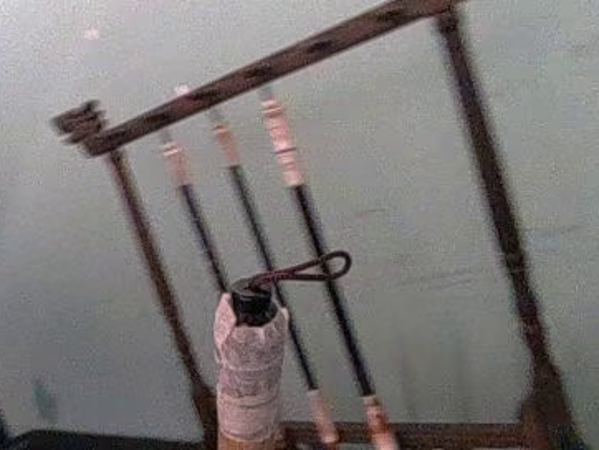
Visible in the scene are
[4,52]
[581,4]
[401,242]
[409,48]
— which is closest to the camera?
[581,4]

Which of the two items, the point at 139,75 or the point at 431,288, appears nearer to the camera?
the point at 431,288

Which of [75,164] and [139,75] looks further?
[75,164]

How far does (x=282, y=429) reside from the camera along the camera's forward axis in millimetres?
453

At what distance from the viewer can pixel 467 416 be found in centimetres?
52.7

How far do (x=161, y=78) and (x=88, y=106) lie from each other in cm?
12.6

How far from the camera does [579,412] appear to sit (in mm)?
478

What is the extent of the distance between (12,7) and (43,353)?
458 mm

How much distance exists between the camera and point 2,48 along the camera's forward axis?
684 mm

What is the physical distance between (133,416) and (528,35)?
620 millimetres

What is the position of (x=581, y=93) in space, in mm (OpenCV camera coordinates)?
(163, -76, 411)

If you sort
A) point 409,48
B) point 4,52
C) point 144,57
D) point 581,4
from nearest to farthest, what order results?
1. point 581,4
2. point 409,48
3. point 144,57
4. point 4,52

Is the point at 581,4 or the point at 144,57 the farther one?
the point at 144,57

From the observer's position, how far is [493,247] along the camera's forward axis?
47.1cm

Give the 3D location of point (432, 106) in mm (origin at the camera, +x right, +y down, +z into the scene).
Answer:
(88, -79, 460)

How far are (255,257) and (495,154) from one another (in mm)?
297

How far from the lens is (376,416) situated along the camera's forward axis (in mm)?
400

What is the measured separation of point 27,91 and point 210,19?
0.889 feet

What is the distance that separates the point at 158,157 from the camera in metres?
0.619

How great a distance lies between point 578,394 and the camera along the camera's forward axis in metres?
0.474

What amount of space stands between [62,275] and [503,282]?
525 mm

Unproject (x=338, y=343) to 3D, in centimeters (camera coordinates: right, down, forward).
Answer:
(3.3, 10.4, 57.3)

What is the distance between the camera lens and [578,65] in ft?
1.332
